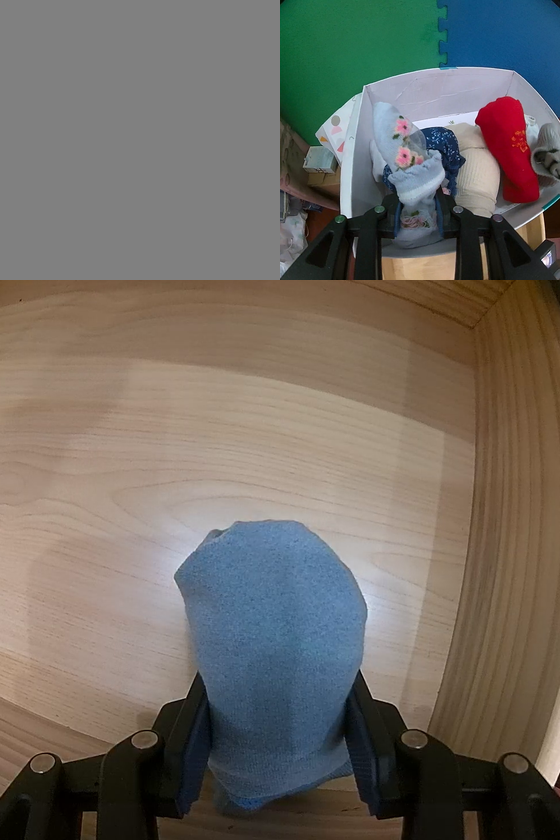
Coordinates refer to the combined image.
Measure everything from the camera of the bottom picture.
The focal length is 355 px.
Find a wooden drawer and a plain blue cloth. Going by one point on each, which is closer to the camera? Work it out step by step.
Wooden drawer: at (166, 435), depth: about 15.5 cm
Plain blue cloth: at (275, 647), depth: about 8.8 cm
Comparison: 8.8 < 15.5
Answer: plain blue cloth
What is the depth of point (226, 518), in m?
0.155
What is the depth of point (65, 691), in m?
0.142
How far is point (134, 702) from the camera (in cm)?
14.6
